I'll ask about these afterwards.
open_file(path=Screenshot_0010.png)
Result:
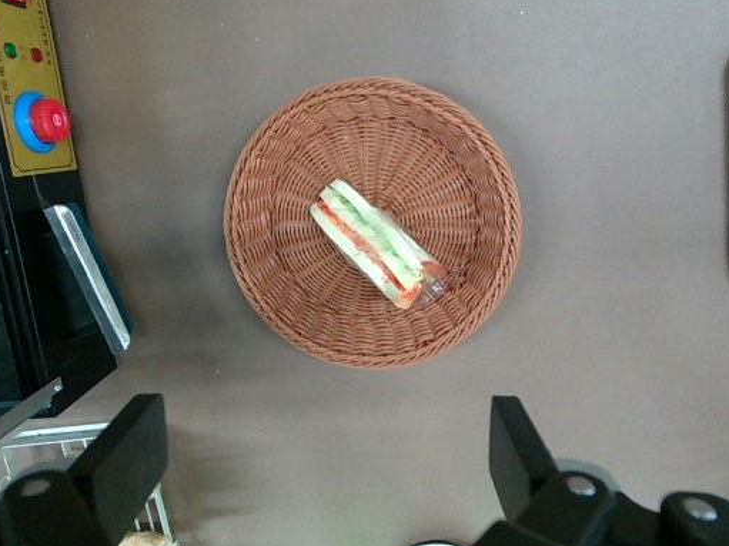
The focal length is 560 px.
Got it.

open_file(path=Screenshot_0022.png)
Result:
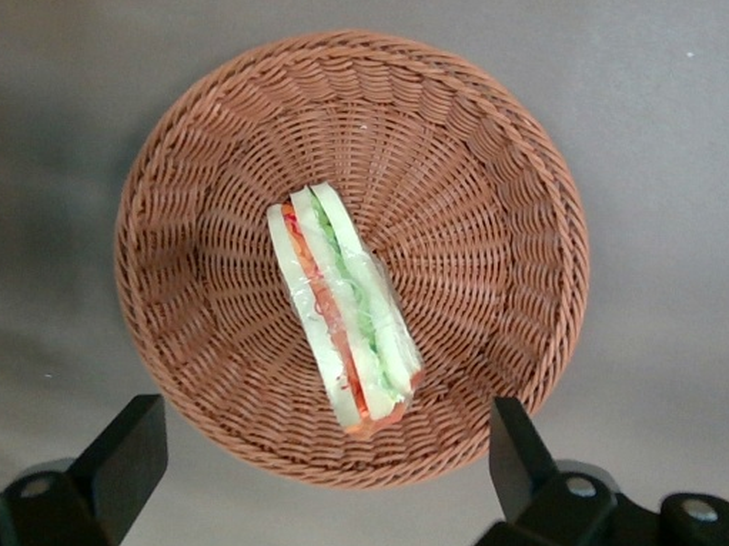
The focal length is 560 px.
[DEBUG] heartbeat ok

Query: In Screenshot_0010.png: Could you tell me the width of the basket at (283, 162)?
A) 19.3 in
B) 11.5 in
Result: B
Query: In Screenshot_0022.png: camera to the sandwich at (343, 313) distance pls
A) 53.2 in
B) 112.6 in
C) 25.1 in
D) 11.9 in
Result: D
